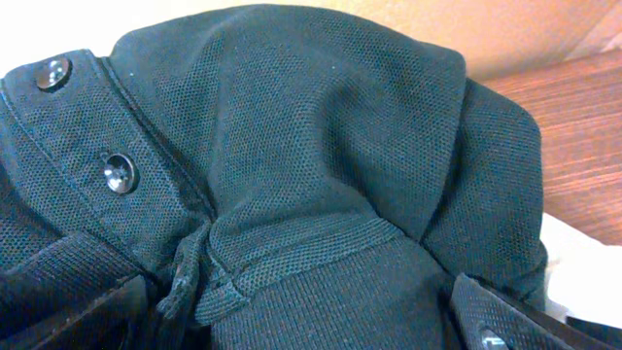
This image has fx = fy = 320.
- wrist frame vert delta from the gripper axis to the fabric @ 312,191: 31 millimeters up
